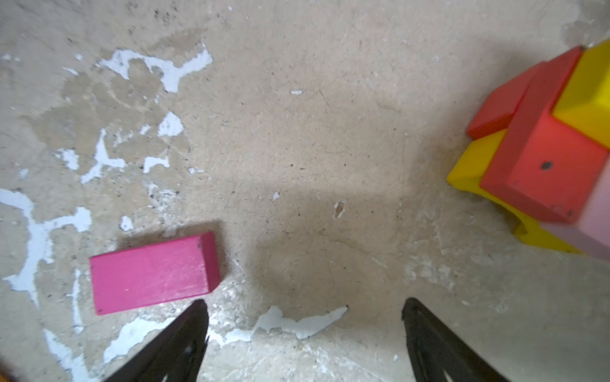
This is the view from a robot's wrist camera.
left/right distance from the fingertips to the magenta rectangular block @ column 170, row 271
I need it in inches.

Left 2.7 in

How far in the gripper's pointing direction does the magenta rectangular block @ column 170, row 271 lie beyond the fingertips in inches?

Approximately 0.8 in

